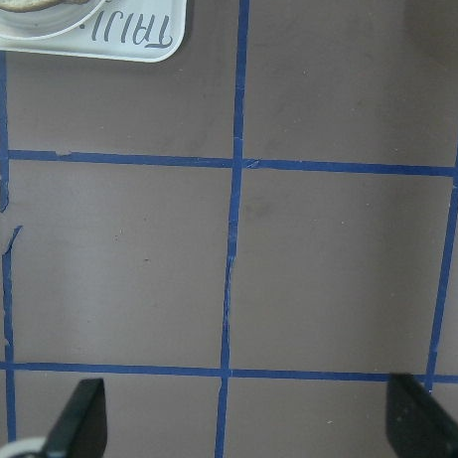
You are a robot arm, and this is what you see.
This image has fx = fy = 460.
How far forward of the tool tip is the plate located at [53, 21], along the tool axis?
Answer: Roughly 0.323 m.
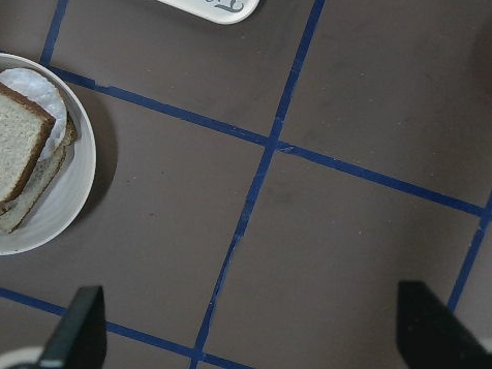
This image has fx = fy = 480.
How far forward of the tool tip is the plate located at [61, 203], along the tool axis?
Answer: Roughly 0.320 m.
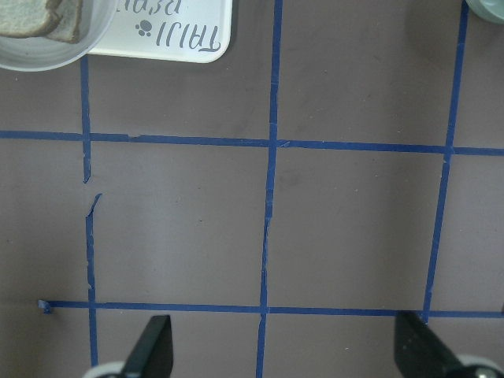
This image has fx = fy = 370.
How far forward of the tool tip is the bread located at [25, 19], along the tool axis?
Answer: Roughly 0.199 m.
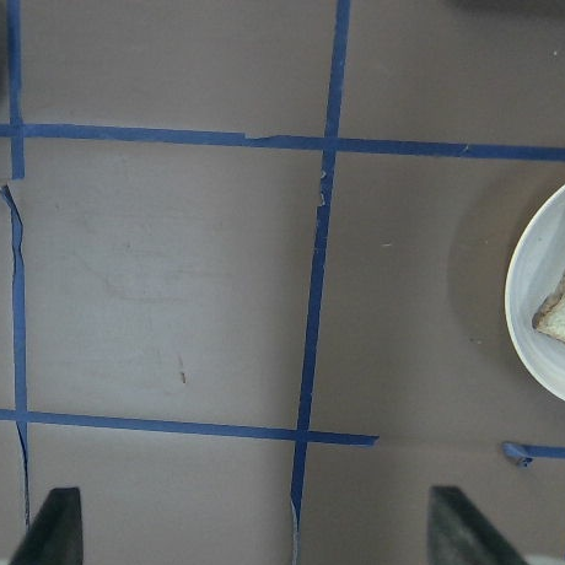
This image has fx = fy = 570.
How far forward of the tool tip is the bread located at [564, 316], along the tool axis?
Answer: Roughly 0.273 m.
